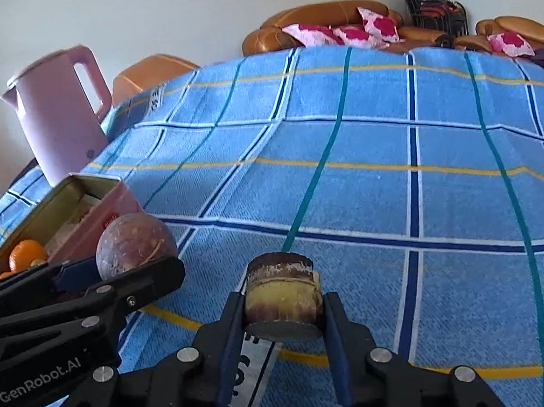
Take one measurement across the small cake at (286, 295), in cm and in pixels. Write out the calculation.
True span: about 3.0 cm
Edges: (244, 300), (322, 292)
Apparent span = sqrt((322 - 244)^2 + (300 - 292)^2) = 78 px
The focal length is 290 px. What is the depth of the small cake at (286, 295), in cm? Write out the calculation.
Distance from the camera = focal length * true span / apparent span = 290 * 3.0 / 78 = 11.2 cm
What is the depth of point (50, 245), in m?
0.250
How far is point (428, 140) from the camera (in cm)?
23.0
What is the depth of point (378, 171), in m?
0.214
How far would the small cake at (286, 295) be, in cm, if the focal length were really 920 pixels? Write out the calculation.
Distance from the camera = focal length * true span / apparent span = 920 * 3.0 / 78 = 35.4 cm
